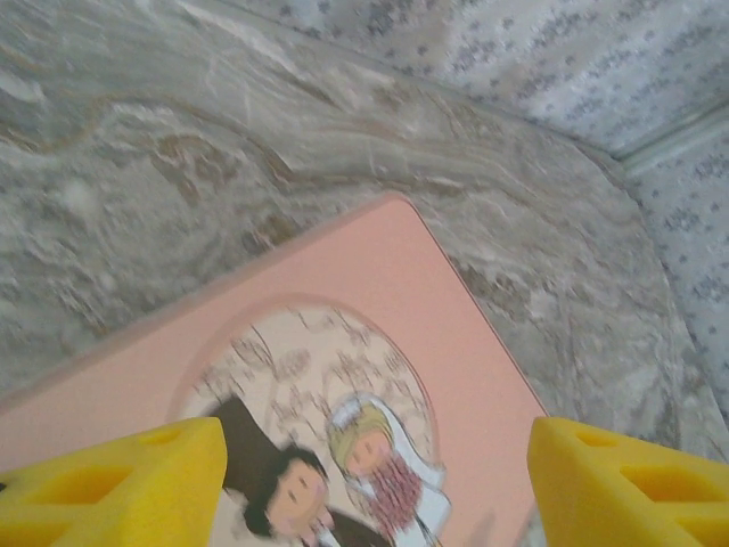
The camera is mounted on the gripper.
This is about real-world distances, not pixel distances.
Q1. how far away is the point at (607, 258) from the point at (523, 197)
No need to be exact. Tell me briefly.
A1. About 17 centimetres apart.

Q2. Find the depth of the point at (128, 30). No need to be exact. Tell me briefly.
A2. Estimated at 28 centimetres.

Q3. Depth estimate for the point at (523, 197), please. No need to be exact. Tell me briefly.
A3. About 50 centimetres.

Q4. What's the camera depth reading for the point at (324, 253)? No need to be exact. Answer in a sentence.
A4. The point at (324, 253) sits about 20 centimetres away.

